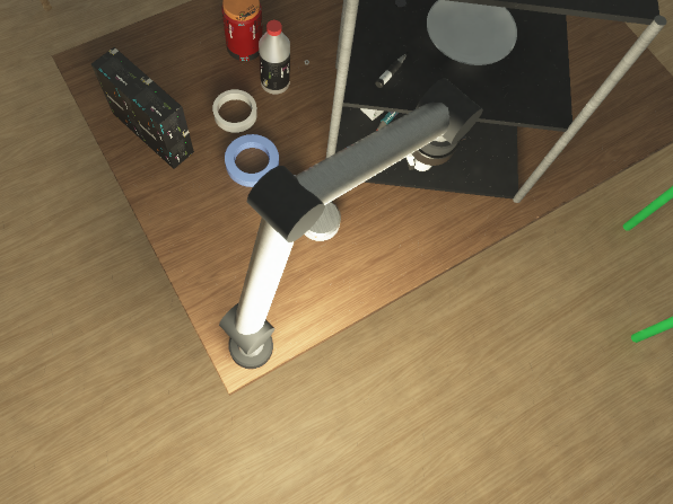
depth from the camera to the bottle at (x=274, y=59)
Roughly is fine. Approx. 1.3 metres.
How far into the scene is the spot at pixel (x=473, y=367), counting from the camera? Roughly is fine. Approx. 2.0 metres.
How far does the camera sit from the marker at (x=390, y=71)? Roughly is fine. Approx. 1.1 metres.
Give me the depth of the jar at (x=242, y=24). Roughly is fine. Approx. 1.3 metres.
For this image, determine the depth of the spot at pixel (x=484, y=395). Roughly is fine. Approx. 1.9 metres.
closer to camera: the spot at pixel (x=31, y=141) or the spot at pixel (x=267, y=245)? The spot at pixel (x=267, y=245).
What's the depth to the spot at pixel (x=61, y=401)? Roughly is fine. Approx. 1.8 metres.
